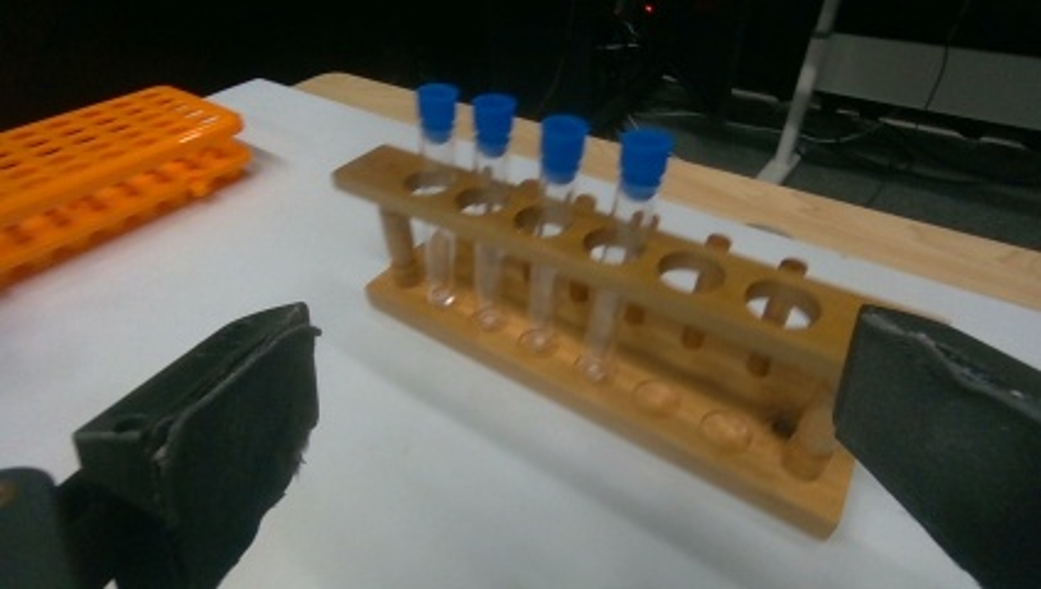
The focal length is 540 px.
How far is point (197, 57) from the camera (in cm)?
107.3
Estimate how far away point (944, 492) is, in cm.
6.8
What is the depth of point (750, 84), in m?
1.99
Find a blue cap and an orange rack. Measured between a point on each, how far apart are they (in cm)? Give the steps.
Blue cap: at (565, 128), depth ≈ 17.8 cm
Orange rack: at (114, 163), depth ≈ 34.6 cm
Offset across the image ≈ 28.2 cm
Depth offset = 34.6 − 17.8 = 16.8 cm
Total distance = √(offset across the image² + depth offset²) = √(28.2² + 16.8²) = 32.8 cm
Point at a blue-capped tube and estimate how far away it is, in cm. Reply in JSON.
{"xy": [644, 141], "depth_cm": 16.9}
